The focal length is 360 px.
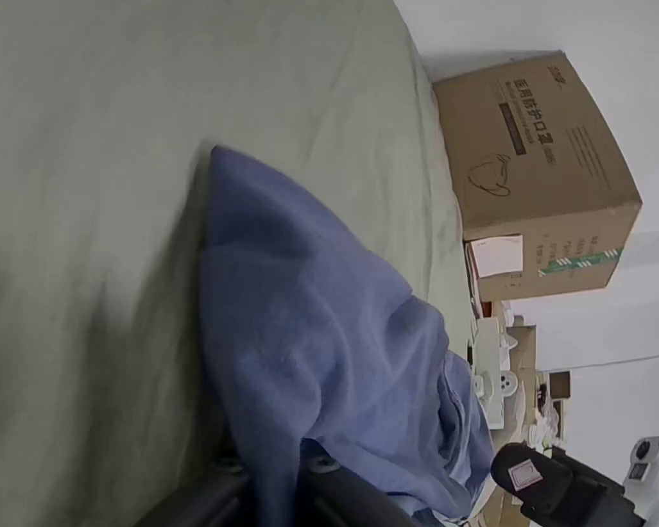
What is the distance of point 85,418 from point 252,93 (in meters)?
0.141

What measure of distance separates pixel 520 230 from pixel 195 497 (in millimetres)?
942

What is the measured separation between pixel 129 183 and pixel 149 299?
0.033 metres

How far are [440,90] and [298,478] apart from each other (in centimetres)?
127.2

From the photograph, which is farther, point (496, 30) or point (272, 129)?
point (496, 30)

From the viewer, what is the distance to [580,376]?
2.506 meters

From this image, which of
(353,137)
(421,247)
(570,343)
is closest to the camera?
(353,137)

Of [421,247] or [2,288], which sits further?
[421,247]

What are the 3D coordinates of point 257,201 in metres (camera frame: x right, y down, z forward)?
(-0.023, -0.021, 0.119)

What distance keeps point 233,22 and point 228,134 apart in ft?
0.207

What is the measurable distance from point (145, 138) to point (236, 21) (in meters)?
0.092

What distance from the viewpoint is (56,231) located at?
68 millimetres

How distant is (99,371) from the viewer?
2.90 inches

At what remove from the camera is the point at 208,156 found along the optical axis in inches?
4.71

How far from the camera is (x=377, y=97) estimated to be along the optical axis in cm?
33.6

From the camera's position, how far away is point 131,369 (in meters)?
0.082

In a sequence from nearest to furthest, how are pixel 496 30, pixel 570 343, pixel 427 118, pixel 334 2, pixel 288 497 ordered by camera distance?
pixel 288 497 < pixel 334 2 < pixel 427 118 < pixel 496 30 < pixel 570 343

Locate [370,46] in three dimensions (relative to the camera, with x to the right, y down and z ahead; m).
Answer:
(0.053, -0.245, 0.369)

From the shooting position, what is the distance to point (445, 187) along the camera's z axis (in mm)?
691

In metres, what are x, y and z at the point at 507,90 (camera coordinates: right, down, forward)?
(0.568, -0.540, 0.990)

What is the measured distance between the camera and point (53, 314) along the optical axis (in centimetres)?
6.5

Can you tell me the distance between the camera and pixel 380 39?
0.439 metres
